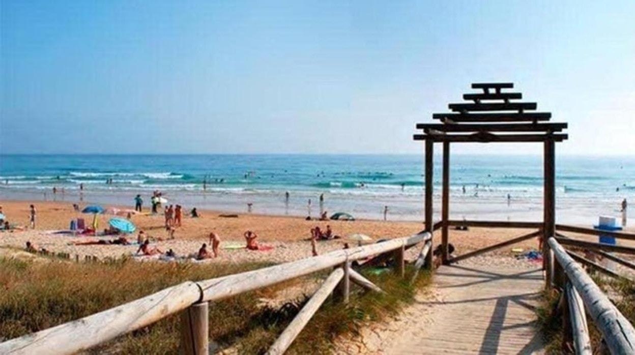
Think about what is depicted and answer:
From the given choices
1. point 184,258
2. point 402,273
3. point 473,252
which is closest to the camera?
point 402,273

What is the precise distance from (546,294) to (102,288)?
5199 mm

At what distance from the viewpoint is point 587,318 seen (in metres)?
5.11

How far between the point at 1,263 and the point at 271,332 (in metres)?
6.42

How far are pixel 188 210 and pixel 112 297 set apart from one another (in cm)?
3105

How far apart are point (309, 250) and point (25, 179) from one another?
58.8 m

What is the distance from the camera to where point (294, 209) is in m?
39.1

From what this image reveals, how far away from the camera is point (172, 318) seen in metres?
5.07

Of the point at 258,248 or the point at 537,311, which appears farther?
the point at 258,248

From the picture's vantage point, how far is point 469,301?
24.5ft

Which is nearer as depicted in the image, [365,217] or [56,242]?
[56,242]

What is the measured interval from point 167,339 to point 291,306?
132 centimetres

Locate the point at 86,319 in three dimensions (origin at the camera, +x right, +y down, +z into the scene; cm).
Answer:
(-102, 62, 264)

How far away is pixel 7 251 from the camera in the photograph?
557 inches

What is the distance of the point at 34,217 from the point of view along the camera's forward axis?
2752 centimetres

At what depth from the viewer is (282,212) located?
3666 centimetres

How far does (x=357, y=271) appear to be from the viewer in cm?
752

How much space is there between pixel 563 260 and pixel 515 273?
14.2ft

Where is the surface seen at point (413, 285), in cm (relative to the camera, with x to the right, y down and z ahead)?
(126, 140, 782)

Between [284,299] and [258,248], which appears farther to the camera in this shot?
[258,248]

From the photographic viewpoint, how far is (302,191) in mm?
53219

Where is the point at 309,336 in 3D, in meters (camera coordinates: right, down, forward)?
(-0.07, 1.31, 4.95)

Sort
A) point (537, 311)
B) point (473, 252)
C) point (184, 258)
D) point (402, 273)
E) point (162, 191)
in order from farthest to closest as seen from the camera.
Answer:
point (162, 191) → point (184, 258) → point (473, 252) → point (402, 273) → point (537, 311)
